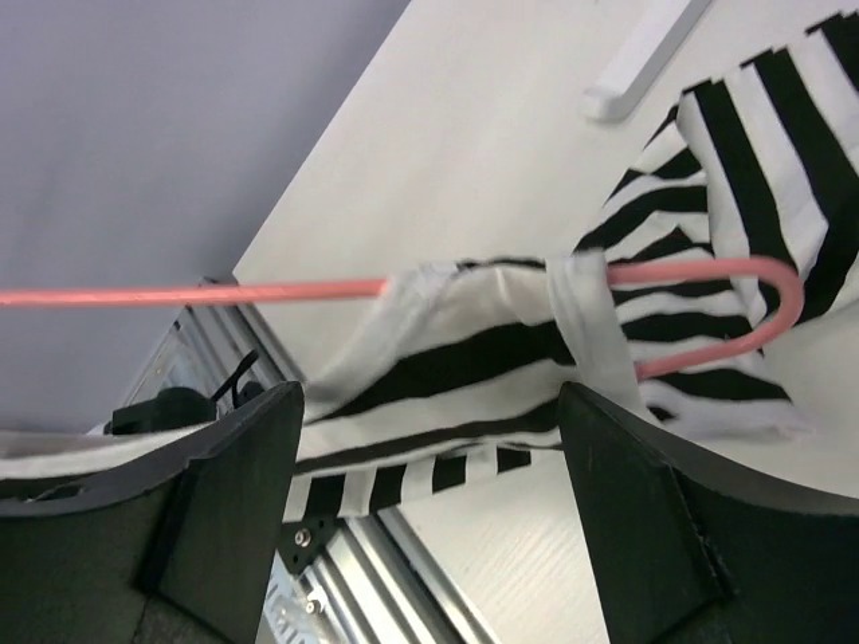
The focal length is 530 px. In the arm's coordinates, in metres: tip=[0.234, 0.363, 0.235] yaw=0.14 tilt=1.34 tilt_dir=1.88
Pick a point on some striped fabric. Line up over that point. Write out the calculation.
Striped fabric: at (443, 354)
Spot straight below the gripper: (646, 480)
Error right in the picture: about 0.011 m, ignoring height (the point only appears left of the landing spot because of the viewpoint)
Error up in the picture: about 0.008 m
Picture right, in the arm's axes = (cos(yaw), sin(yaw)) = (cos(0.14), sin(0.14)) = (0.990, 0.140)
Picture up, in the arm's axes = (-sin(yaw), cos(yaw)) = (-0.140, 0.990)
Move = error right * picture right + error up * picture up = 0.011 * (0.990, 0.140) + 0.008 * (-0.140, 0.990) = (0.010, 0.009) m
New position = tip + move = (0.234, 0.363) + (0.010, 0.009) = (0.244, 0.372) m
Distance to move = sqrt(0.010^2 + 0.009^2) = 0.013 m
Lined up before the move (within 0.02 m)? 0.013 < 0.02, so yes
